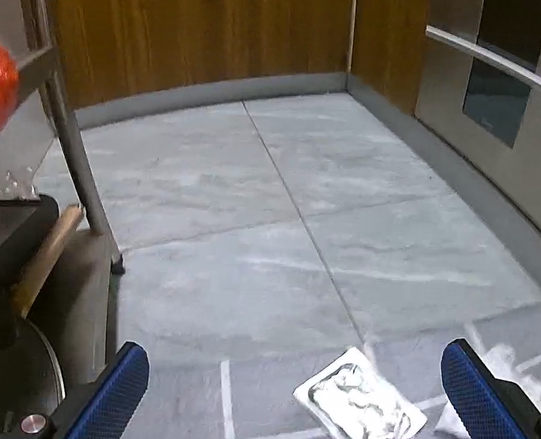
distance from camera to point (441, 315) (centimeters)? Looks like 61.9 centimeters.
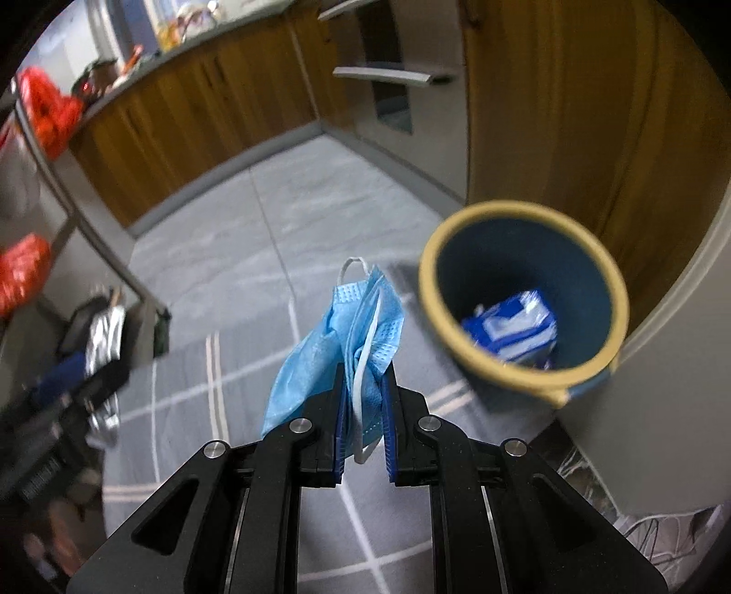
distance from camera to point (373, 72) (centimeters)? Looks like 51.2 centimeters.
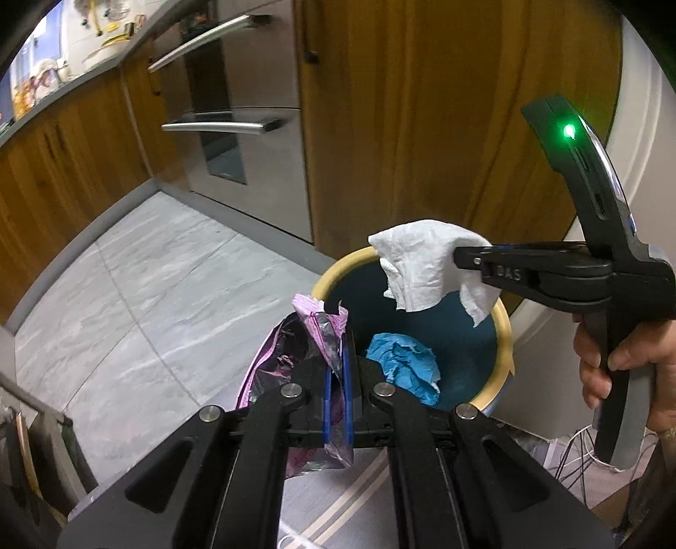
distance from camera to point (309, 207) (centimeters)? Looks like 52.8 centimeters.
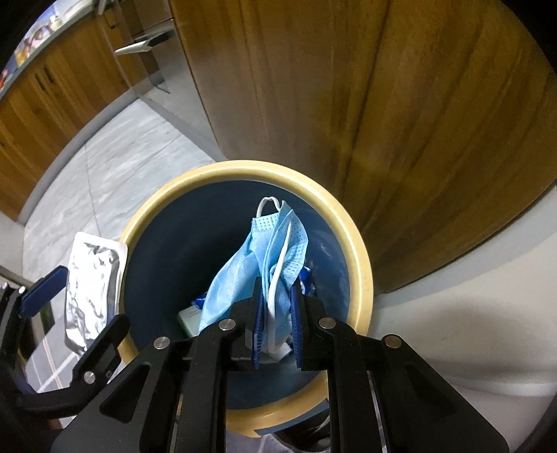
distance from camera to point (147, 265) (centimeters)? Looks like 22.2 centimeters.
